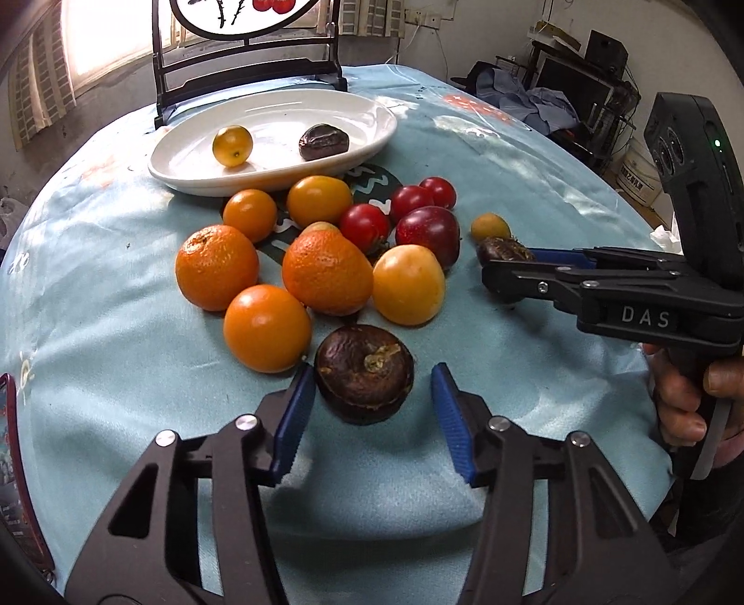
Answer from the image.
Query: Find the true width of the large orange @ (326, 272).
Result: My estimate is 43mm.
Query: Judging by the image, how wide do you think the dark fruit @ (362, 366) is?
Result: It measures about 40mm.
